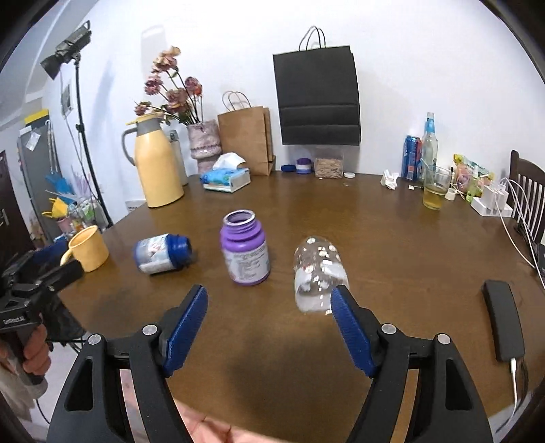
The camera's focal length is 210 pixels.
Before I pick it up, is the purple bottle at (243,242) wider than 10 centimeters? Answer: no
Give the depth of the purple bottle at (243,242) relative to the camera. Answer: 26.8 centimeters
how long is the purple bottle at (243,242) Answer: 10.8 centimeters
